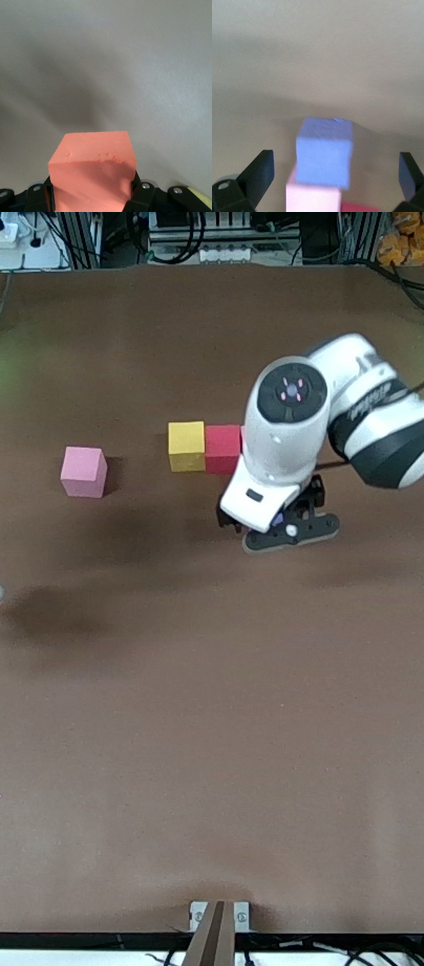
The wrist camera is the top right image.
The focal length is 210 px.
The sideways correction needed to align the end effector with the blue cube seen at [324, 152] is two centimetres left.
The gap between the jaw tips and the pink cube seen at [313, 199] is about thirteen centimetres.
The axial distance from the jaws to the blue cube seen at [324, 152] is eight centimetres.
